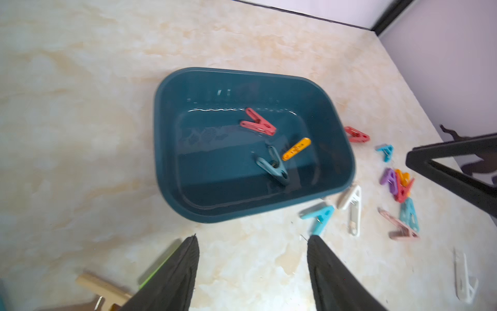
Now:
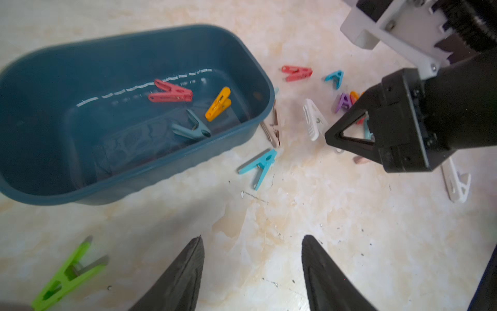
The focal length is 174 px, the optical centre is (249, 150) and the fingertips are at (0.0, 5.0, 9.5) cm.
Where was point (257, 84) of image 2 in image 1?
[336, 147]
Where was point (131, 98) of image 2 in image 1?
[224, 116]
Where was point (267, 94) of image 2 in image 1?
[349, 167]
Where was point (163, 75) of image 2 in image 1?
[255, 105]
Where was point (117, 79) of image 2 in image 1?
[221, 99]
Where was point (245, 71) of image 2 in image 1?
[327, 130]
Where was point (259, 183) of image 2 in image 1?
[315, 233]
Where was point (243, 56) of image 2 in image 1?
[331, 118]
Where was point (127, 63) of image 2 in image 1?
[236, 90]
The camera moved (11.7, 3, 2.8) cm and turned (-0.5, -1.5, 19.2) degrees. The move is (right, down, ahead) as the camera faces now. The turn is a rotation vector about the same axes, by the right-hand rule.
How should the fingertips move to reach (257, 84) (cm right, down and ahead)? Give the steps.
In image 1: (336, 147)
Lens distortion: small
Without the rotation = (336, 147) rotated by (0.5, 1.5, -19.2) degrees = (336, 116)
Parallax in x = 336 - 257 = 79 px
Pixels from centre = 336 - 249 = 87 px
Depth = (focal length * move right - pixels from centre * move ahead) / parallax = (174 * 11.7 - 87 * 2.8) / 79 = (2035.8 - 243.6) / 79 = 1792.2 / 79 = 22.7 cm
Right of the camera ≈ 1.1 cm
Down from the camera ≈ -8.0 cm
From the fingertips = (right, down, depth) - fingertips = (1.1, -8.0, 22.7) - (0.0, 5.0, 9.5) = (1.1, -13.0, 13.2) cm
Would closing now pinch that exact spot? no
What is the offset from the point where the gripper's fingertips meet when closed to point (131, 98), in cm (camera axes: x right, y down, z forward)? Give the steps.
In image 1: (224, 116)
Lens distortion: small
Without the rotation = (224, 116) rotated by (0.5, 1.5, -19.2) degrees = (219, 124)
Parallax in x = 219 - 131 = 88 px
Pixels from centre = 219 - 249 = -30 px
Depth = (focal length * move right - pixels from centre * move ahead) / parallax = (174 * 11.7 - (-30) * 2.8) / 88 = (2035.8 - (-84)) / 88 = 2119.8 / 88 = 24.1 cm
Right of the camera ≈ -16.4 cm
Down from the camera ≈ -6.7 cm
From the fingertips = (right, down, depth) - fingertips = (-16.4, -6.7, 24.1) - (0.0, 5.0, 9.5) = (-16.4, -11.7, 14.6) cm
Would closing now pinch that exact spot? no
